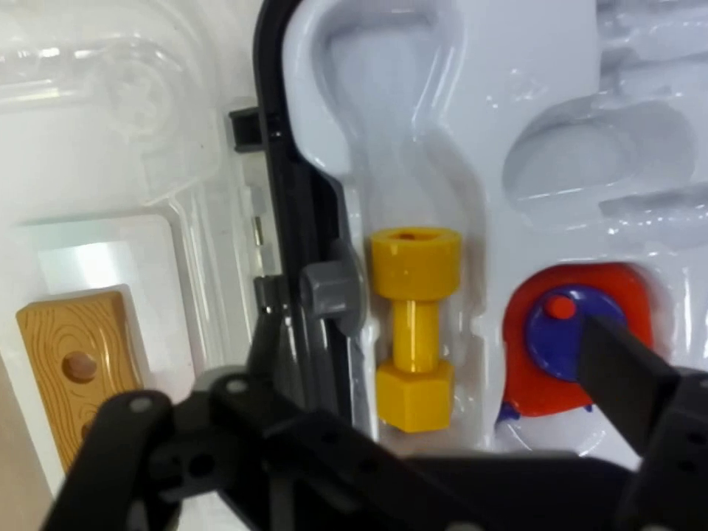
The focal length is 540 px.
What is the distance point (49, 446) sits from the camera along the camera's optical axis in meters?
0.235

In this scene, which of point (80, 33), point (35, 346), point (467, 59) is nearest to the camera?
point (467, 59)

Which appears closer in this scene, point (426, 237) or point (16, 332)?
point (426, 237)

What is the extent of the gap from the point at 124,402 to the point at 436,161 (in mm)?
123

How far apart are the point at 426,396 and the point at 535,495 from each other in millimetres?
96

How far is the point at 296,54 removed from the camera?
16.5 cm

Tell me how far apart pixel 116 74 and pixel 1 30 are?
4.0 cm

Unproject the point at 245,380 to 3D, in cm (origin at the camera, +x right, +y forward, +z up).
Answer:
(-2.4, 11.7, -2.5)

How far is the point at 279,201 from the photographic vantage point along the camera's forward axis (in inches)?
6.84

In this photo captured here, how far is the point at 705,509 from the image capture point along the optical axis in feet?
0.249

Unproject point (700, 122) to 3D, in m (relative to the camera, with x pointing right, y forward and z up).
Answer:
(0.114, 0.182, 0.047)

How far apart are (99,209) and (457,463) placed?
0.570ft

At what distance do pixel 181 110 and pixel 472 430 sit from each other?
0.519ft

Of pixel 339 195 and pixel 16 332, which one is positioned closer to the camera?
pixel 339 195

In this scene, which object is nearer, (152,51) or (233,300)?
(152,51)

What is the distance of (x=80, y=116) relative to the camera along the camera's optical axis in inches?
7.87

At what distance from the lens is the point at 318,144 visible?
0.169 m

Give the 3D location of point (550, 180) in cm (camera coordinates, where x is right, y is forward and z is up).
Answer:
(7.0, 19.7, 3.1)

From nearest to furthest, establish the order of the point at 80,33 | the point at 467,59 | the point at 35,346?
the point at 467,59 < the point at 80,33 < the point at 35,346

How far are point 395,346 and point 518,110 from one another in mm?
86

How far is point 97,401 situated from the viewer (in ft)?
0.717

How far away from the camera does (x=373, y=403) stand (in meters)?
0.193

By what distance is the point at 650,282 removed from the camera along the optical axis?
193 millimetres
